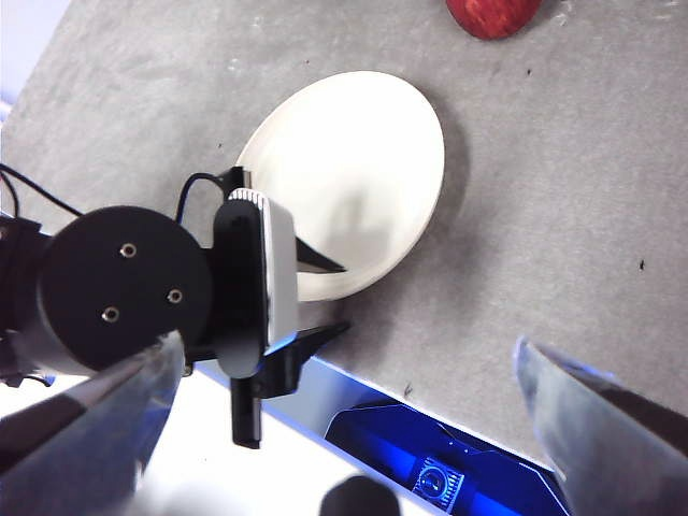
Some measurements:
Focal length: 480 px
How far does the hand need to go straight ahead to be even with the apple @ column 491, row 16? -> 0.263 m
Tool frame: the apple @ column 491, row 16's up/down offset from the tool axis? -> Up by 0.106 m
Is the apple @ column 491, row 16 further left than the gripper is? -> Nope
